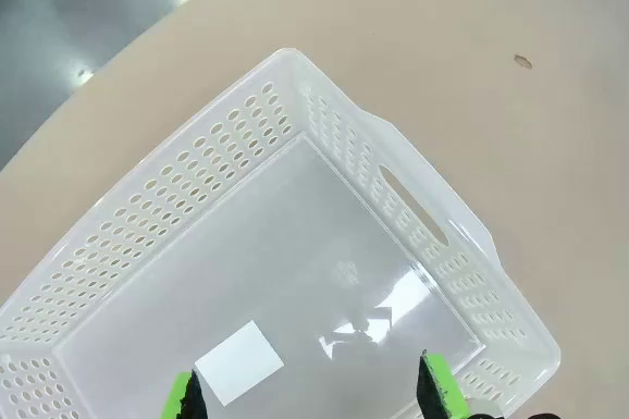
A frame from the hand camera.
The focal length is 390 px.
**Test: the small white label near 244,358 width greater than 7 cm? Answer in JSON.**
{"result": false}

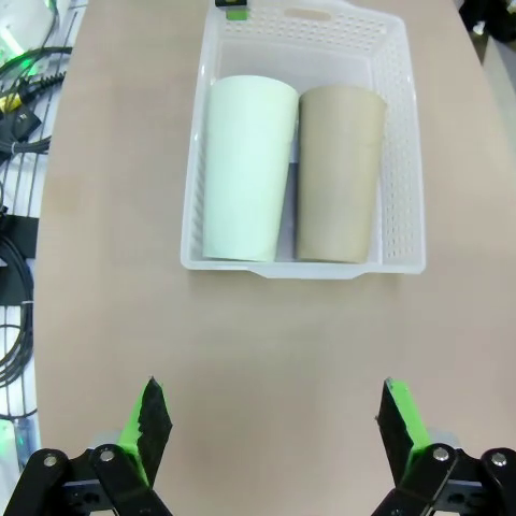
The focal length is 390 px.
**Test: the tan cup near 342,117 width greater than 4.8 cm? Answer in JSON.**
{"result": true}

